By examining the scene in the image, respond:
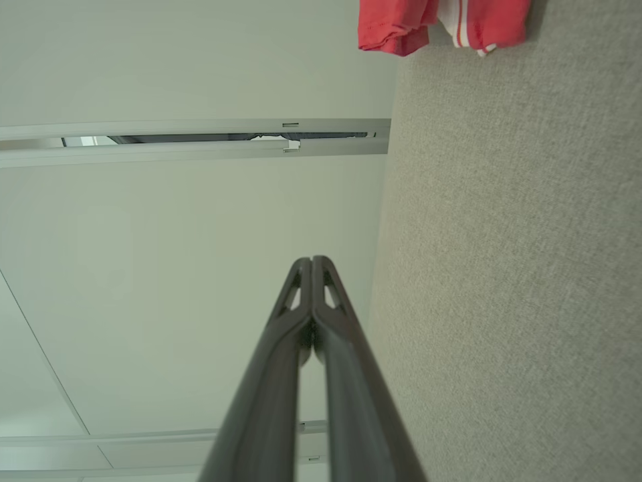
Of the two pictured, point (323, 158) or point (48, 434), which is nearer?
point (323, 158)

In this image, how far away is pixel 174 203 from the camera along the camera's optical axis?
2.476 ft

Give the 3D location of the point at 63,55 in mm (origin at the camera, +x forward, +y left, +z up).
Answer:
(580, 489, 354)

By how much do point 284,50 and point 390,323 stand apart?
55.1cm

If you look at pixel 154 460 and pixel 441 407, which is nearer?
pixel 441 407

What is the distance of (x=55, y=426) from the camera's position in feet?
3.512

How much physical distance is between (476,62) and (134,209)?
75.7 cm

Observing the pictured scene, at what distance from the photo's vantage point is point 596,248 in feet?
0.481

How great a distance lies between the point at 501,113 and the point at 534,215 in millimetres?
65

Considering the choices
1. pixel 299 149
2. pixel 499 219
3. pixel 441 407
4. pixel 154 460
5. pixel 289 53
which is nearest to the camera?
pixel 499 219

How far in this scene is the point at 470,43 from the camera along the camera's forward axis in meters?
0.192

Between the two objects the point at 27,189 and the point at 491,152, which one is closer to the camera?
the point at 491,152

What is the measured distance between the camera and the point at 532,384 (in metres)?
0.185

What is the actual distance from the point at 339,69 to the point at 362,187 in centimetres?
26.3

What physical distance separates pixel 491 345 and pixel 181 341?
94.4 centimetres

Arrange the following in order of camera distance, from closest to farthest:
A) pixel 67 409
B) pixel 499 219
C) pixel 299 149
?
pixel 499 219 < pixel 299 149 < pixel 67 409

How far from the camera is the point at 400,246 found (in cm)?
36.9

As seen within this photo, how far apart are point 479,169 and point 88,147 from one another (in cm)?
76.0

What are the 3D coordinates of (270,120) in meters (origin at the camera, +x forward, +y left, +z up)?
(0.702, 0.109, 0.260)

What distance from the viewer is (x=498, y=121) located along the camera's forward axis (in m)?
0.201

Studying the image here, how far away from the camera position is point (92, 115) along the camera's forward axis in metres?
0.640

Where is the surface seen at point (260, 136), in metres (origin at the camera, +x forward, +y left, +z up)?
(0.715, 0.133, 0.230)

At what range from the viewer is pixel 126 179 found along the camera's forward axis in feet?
2.334
